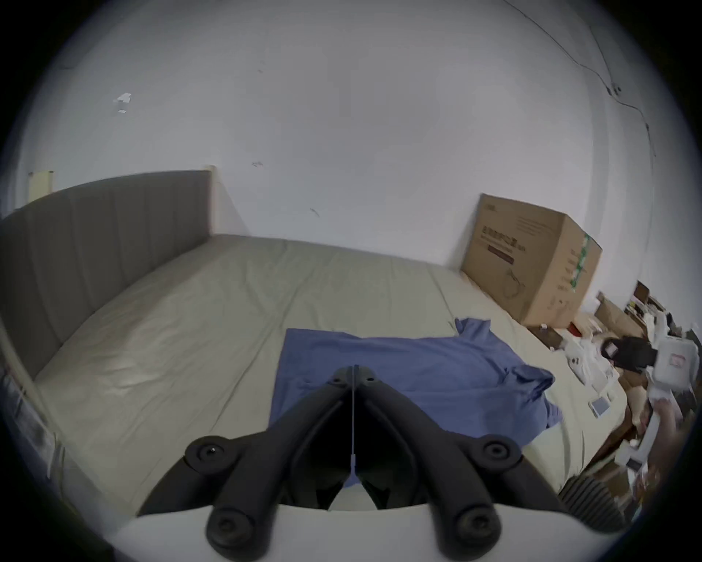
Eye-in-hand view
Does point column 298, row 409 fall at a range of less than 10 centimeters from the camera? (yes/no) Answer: Yes.
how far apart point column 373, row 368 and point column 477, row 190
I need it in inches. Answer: ~46.0 inches.
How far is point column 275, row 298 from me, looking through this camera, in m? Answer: ~0.551 meters.
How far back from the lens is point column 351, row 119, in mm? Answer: ~823 millimeters.
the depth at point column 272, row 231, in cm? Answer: ~105.6 centimeters.
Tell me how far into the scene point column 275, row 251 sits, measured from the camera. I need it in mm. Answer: ~885 millimeters.
